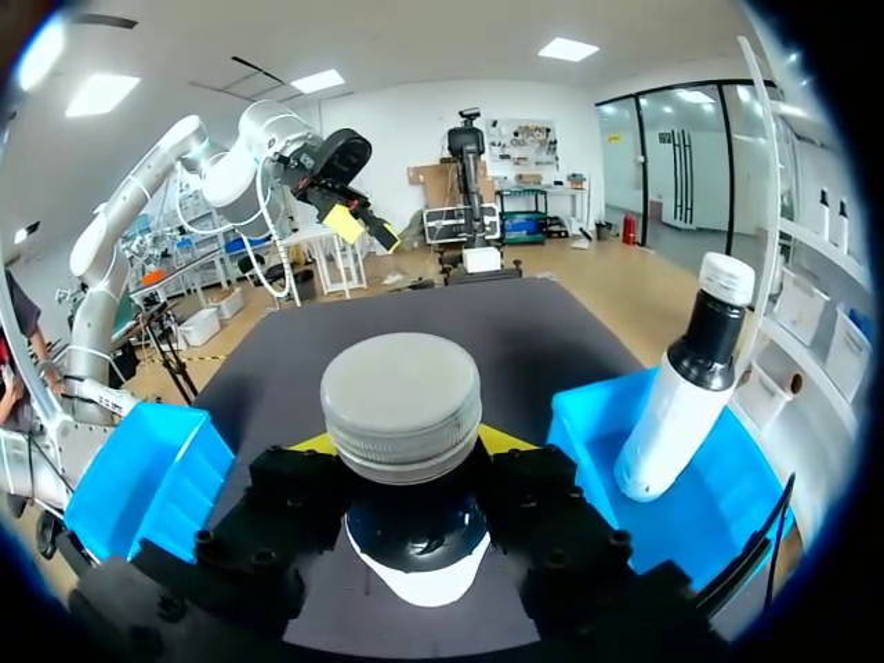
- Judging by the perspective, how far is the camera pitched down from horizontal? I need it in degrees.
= 30
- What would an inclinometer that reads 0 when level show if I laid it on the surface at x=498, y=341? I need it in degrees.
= 0
